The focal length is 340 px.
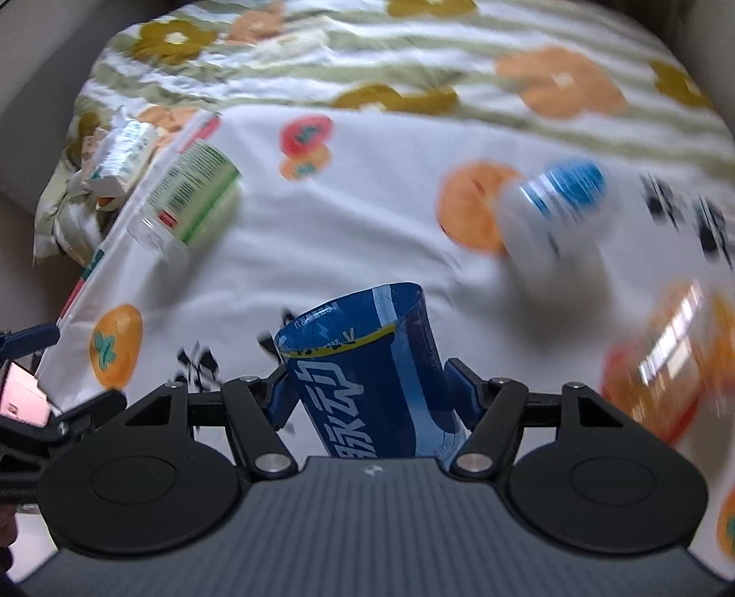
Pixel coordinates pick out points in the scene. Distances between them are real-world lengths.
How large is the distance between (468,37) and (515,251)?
706 millimetres

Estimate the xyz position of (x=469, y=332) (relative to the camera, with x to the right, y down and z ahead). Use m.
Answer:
(0.063, 0.032, 0.216)

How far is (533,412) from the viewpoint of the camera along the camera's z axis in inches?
3.19

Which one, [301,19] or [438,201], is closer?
[438,201]

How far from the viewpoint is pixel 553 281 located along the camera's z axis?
0.216 m

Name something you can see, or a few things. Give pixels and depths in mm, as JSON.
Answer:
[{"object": "blue cap", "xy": [583, 183], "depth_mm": 176}]

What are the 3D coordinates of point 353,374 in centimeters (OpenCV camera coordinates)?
(-0.6, 2.8, 10.2)

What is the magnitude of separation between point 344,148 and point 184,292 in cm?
19.8

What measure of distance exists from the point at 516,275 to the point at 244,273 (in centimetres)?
21.0

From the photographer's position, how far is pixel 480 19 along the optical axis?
0.649 meters

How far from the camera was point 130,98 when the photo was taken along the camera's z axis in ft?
2.495

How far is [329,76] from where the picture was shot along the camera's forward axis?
0.667 metres

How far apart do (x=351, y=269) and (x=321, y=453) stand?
0.433 ft

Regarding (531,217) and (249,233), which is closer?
(531,217)

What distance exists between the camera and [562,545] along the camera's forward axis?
33 millimetres

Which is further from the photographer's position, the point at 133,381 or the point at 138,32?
the point at 138,32

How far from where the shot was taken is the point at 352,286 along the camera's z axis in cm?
24.5

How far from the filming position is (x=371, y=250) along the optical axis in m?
0.253
